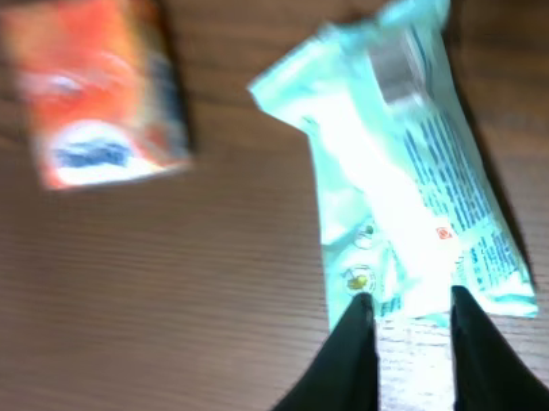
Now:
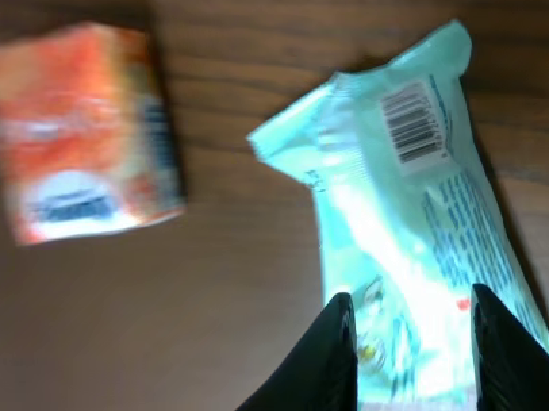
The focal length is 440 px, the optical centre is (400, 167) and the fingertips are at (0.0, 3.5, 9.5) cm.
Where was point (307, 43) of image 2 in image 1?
[300, 0]
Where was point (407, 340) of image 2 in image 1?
[395, 268]
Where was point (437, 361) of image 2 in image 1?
[421, 286]
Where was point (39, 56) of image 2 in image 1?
[58, 17]
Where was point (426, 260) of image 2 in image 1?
[410, 193]
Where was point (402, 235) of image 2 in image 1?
[389, 173]
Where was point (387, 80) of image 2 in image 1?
[372, 29]
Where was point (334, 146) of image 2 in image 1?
[326, 94]
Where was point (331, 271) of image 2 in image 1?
[327, 214]
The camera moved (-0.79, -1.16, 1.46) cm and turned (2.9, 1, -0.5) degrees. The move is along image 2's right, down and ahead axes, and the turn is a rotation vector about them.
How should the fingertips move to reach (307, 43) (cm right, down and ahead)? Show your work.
Match in image 1: (300, 0)
Lens distortion: small
With the camera's turn undone = (300, 0) rotated by (-2.9, -1, 0.5) degrees = (295, 24)
Shift in y = 24 − 43 = -19 px
Pixels from centre = 24 − 167 = -143 px
Depth = (focal length × move down − pixels from centre × move ahead) ÷ shift = (440 × (-1.16) − (-143) × 1.46) ÷ (-19) = (-510.4 − (-208.78)) ÷ (-19) = -301.62 ÷ (-19) = 15.9 cm
Right of the camera = (x − centre x) × depth ÷ focal length = (307 − 400) × 15.9 ÷ 440 = -3.4 cm
Down from the camera = (y − centre y) × depth ÷ focal length = (43 − 167) × 15.9 ÷ 440 = -4.5 cm
Offset = (right, down, depth) − fingertips = (-3.4, -4.5, 15.9) − (0.0, 3.5, 9.5) = (-3.4, -8.0, 6.4) cm
Between the fingers? no
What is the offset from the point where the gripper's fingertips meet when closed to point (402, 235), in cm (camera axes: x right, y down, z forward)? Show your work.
Match in image 1: (389, 173)
Lens distortion: small
With the camera's turn undone = (389, 173) rotated by (-2.9, -1, 0.5) degrees = (381, 195)
Shift in y = 195 − 235 = -40 px
Pixels from centre = 195 − 167 = 28 px
Depth = (focal length × move down − pixels from centre × move ahead) ÷ shift = (440 × (-1.16) − 28 × 1.46) ÷ (-40) = (-510.4 − 40.88) ÷ (-40) = -551.28 ÷ (-40) = 13.8 cm
Right of the camera = (x − centre x) × depth ÷ focal length = (402 − 400) × 13.8 ÷ 440 = 0.1 cm
Down from the camera = (y − centre y) × depth ÷ focal length = (235 − 167) × 13.8 ÷ 440 = 2.1 cm
Offset = (right, down, depth) − fingertips = (0.1, 2.1, 13.8) − (0.0, 3.5, 9.5) = (0.1, -1.4, 4.3) cm
Between the fingers? no
